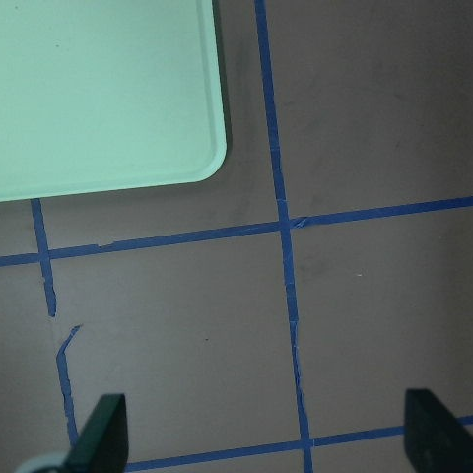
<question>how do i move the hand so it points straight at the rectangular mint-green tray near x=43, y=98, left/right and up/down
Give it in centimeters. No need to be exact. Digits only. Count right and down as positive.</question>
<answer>-19, -16</answer>
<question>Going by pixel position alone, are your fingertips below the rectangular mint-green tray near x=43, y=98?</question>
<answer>yes</answer>
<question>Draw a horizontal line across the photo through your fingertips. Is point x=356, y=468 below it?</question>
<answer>yes</answer>
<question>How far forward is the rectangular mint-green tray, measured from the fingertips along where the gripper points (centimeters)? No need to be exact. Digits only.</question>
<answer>29</answer>
